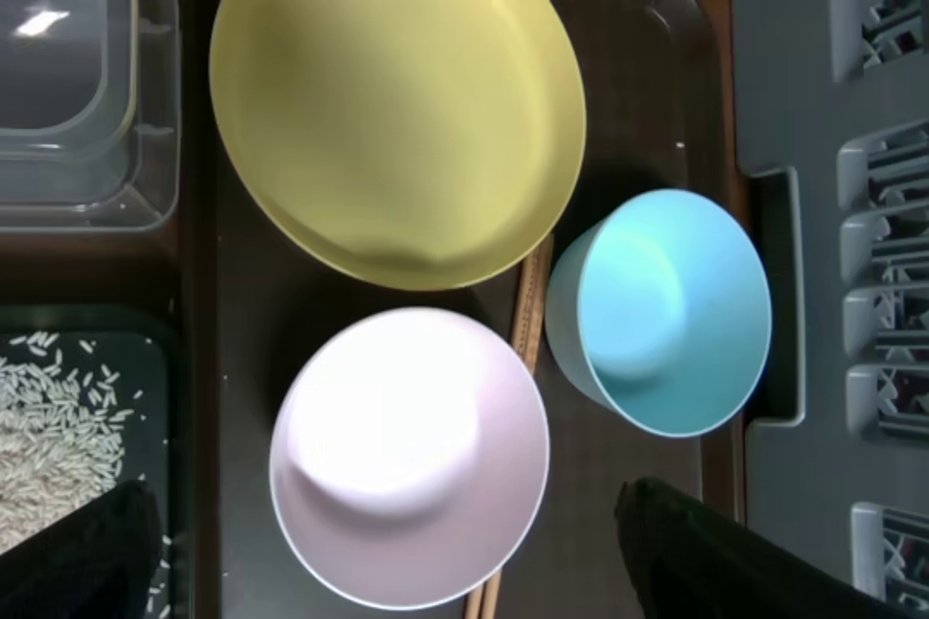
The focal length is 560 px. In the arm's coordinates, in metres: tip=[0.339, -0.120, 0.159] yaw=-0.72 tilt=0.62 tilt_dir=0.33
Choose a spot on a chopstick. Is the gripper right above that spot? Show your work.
Chopstick: at (532, 334)
Spot straight below the gripper: (274, 420)
Error right in the picture ≈ 0.137 m
Error up in the picture ≈ 0.036 m
Picture right, in the arm's axes = (cos(yaw), sin(yaw)) = (cos(-0.72), sin(-0.72)) = (0.752, -0.659)
Picture up, in the arm's axes = (-sin(yaw), cos(yaw)) = (0.659, 0.752)
Move = error right × picture right + error up × picture up = 0.137 × (0.752, -0.659) + 0.036 × (0.659, 0.752) = (0.127, -0.063) m
Target = tip + move = (0.339, -0.120) + (0.127, -0.063) = (0.466, -0.183) m
Distance to move = √(0.127² + (-0.063)²) = 0.142 m
Lined up (within 0.02 m)? 0.142 ≥ 0.02, so no
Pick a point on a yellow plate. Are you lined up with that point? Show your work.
Yellow plate: at (399, 104)
Spot straight below the gripper: (274, 420)
Error right in the picture ≈ 0.063 m
Error up in the picture ≈ 0.148 m
Picture right, in the arm's axes = (cos(yaw), sin(yaw)) = (cos(-0.72), sin(-0.72)) = (0.752, -0.659)
Picture up, in the arm's axes = (-sin(yaw), cos(yaw)) = (0.659, 0.752)
Move = error right × picture right + error up × picture up = 0.063 × (0.752, -0.659) + 0.148 × (0.659, 0.752) = (0.145, 0.070) m
Target = tip + move = (0.339, -0.120) + (0.145, 0.070) = (0.484, -0.050) m
Distance to move = √(0.145² + 0.070²) = 0.161 m
Lined up (within 0.02 m)? 0.161 ≥ 0.02, so no
